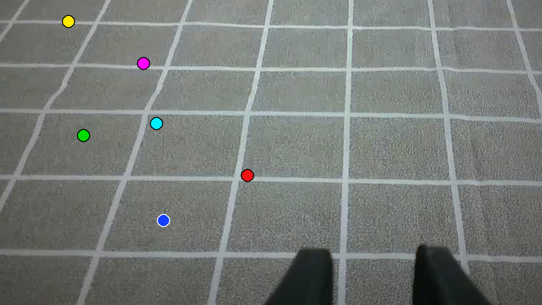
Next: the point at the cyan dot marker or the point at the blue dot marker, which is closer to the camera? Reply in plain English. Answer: That would be the point at the blue dot marker.
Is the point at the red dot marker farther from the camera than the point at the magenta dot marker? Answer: No
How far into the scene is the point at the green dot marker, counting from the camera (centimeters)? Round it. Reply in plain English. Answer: I'd say 31 cm.
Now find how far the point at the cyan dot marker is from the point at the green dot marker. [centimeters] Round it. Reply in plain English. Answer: Roughly 3 cm.
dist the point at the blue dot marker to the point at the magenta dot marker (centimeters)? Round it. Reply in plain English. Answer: Best guess: 11 cm.
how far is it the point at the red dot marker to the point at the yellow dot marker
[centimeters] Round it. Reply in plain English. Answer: I'd say 16 cm.
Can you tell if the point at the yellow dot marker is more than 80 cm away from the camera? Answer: No
